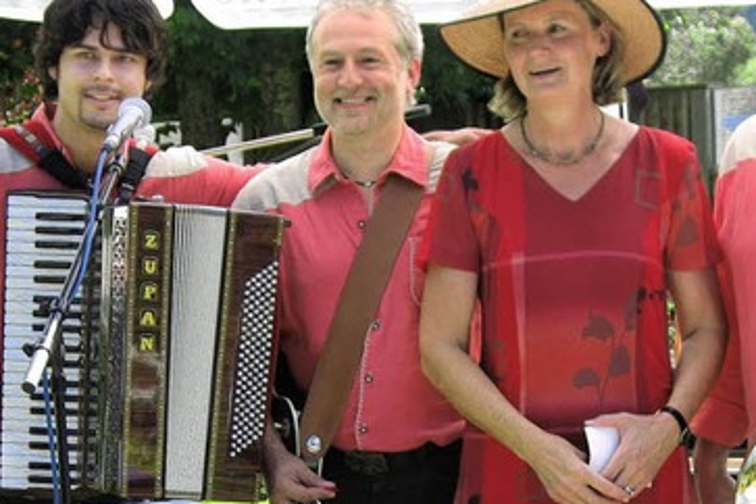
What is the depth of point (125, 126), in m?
3.662
